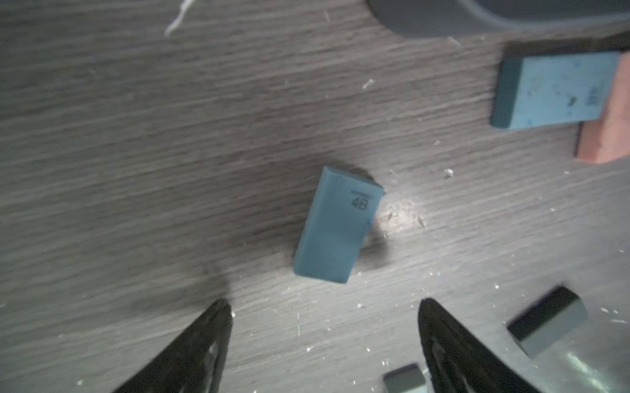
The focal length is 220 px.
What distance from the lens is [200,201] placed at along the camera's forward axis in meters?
0.084

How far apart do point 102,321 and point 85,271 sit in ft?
0.079

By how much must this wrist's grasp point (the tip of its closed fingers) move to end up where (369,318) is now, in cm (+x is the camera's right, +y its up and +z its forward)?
(2.6, -1.6, 2.4)

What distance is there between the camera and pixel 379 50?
0.259ft

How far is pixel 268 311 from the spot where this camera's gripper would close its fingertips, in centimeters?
2.8

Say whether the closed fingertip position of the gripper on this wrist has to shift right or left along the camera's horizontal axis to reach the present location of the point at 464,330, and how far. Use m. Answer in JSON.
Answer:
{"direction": "right", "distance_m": 0.048}

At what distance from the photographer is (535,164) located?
0.351ft

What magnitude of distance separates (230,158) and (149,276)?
5.8cm

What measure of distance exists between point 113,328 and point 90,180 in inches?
2.47

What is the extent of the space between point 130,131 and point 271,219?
5.5 cm

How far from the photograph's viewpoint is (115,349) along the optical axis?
0.098m

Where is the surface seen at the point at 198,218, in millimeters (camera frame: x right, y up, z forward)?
(-48, -11, 86)

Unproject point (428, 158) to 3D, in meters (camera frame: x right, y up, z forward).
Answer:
(0.047, 0.012, 0.096)

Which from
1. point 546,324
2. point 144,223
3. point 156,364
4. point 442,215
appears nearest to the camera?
point 156,364

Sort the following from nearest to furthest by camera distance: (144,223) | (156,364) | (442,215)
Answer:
(156,364) → (144,223) → (442,215)

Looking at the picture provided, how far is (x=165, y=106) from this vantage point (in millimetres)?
73

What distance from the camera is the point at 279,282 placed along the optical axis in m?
0.102

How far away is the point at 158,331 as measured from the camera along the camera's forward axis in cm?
9.9

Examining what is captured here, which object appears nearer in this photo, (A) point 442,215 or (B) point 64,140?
(B) point 64,140

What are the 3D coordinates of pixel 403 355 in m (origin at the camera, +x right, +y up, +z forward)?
(0.051, -0.095, 0.134)

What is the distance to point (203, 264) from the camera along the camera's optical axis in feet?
0.303

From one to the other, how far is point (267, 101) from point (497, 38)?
9.1 cm

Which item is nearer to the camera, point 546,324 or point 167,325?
point 167,325

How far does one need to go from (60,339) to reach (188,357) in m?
0.072

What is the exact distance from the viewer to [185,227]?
86mm

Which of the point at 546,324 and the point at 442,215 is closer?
the point at 442,215

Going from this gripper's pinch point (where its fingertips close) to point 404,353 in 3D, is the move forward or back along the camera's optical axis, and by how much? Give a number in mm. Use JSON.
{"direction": "forward", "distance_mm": 38}
